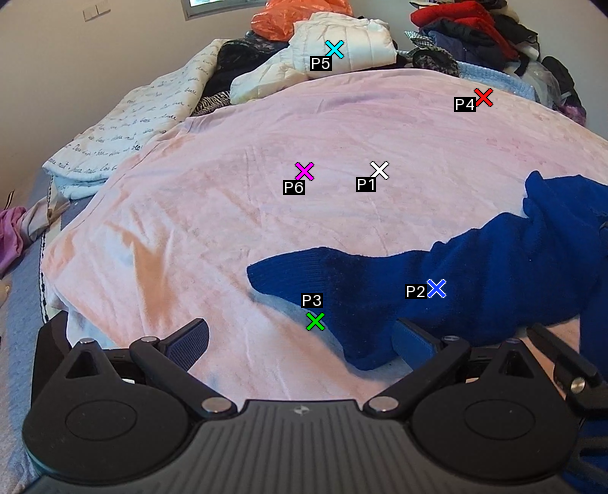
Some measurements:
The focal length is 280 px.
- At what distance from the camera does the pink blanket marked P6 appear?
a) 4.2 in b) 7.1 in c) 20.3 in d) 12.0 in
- d
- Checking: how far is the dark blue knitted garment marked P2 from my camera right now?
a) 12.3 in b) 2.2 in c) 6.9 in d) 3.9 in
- c
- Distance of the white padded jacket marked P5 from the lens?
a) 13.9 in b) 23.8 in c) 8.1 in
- b
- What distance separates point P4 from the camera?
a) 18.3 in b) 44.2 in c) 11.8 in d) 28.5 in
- a
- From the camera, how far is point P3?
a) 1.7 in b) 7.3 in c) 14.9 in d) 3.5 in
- b
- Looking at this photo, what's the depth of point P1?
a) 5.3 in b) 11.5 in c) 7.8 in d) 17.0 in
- b
